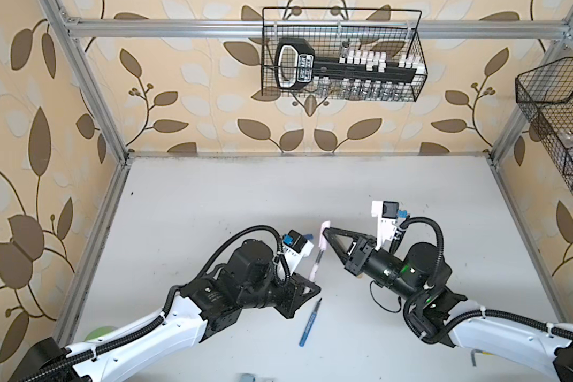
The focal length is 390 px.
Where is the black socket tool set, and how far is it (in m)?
(296, 65), 0.848 m
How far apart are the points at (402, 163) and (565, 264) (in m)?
0.49
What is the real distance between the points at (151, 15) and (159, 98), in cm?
23.3
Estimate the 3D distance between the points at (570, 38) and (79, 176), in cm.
126.3
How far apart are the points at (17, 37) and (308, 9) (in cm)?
61.9
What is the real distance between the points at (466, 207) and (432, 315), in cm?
56.1
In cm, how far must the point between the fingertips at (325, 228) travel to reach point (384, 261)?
12.9
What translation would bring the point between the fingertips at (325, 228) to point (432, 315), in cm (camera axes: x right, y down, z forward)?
15.9, 13.0, -12.5
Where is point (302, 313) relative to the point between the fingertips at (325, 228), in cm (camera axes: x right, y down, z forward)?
-3.9, 20.8, 14.3
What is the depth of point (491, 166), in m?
1.22
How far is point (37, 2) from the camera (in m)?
0.88
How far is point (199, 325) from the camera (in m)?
0.55
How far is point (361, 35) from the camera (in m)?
0.93
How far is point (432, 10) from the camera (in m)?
0.91
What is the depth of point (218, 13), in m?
0.92
